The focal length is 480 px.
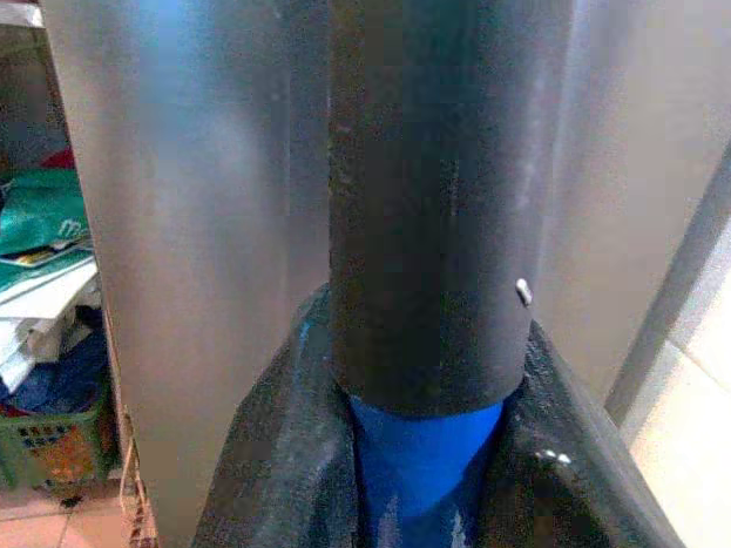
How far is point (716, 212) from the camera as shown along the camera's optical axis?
431 millimetres

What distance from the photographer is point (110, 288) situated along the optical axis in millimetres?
368

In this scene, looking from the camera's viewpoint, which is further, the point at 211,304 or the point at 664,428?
the point at 664,428

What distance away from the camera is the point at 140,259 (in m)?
0.358

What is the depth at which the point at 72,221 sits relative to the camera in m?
0.671

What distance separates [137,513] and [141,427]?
526 millimetres

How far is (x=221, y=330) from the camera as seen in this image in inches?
15.84

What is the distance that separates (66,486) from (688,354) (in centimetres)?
98.7

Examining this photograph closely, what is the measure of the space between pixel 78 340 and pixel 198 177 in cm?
60.4

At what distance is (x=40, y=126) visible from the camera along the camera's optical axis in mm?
870

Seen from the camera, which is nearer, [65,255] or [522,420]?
[522,420]

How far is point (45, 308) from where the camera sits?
0.569 metres

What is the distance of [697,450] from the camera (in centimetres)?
55.6

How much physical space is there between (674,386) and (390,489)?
64.8cm

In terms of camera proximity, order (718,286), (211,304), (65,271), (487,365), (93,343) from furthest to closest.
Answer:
(93,343)
(65,271)
(718,286)
(211,304)
(487,365)

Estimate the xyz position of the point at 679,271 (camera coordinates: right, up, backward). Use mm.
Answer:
(304, 2, -461)

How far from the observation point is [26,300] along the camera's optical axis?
574 millimetres

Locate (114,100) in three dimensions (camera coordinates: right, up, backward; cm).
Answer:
(-15.6, 10.8, -29.4)

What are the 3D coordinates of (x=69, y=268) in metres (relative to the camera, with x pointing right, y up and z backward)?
(-0.395, 0.008, -0.635)

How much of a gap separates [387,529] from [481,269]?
4.0cm

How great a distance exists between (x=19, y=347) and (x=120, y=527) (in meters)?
0.437

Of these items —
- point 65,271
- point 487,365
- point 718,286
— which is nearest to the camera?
point 487,365

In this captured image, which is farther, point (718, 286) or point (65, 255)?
point (65, 255)
